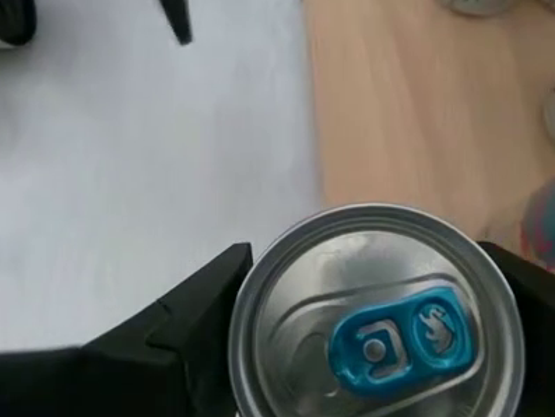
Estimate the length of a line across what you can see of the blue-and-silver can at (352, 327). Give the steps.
True size ≈ 5.4 cm
Opposite edges: (231, 327), (520, 327)
Size in the image = 520 − 231 = 289 px
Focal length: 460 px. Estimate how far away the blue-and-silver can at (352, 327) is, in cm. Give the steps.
Distance = focal length × true size ÷ size in the image = 460 × 5.4 ÷ 289 = 8.6 cm
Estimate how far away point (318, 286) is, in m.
0.088
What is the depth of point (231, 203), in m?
0.299
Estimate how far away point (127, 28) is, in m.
0.339
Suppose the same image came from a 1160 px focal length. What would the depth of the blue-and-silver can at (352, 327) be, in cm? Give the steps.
Distance = focal length × true size ÷ size in the image = 1160 × 5.4 ÷ 289 = 21.7 cm
